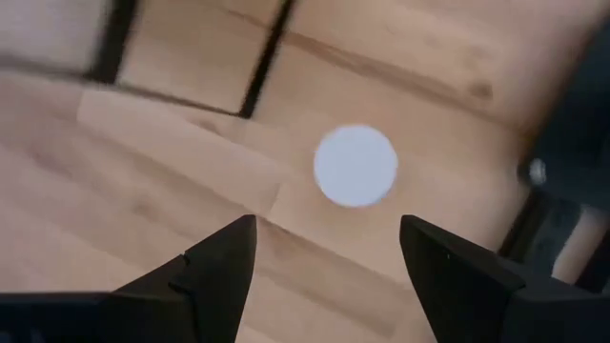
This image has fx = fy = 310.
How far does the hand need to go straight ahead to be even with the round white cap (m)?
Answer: about 0.062 meters
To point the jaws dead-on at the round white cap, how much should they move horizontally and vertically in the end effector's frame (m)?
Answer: 0.018 meters right, 0.002 meters up
